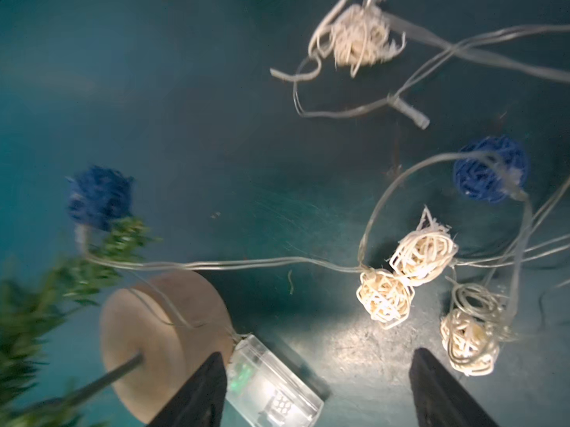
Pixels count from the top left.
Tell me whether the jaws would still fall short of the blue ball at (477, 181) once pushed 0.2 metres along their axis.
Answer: nope
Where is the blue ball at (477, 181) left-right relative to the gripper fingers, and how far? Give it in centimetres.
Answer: 8.3 centimetres to the right
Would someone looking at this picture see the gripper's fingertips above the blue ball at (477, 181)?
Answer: nope
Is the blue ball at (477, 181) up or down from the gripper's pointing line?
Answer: up
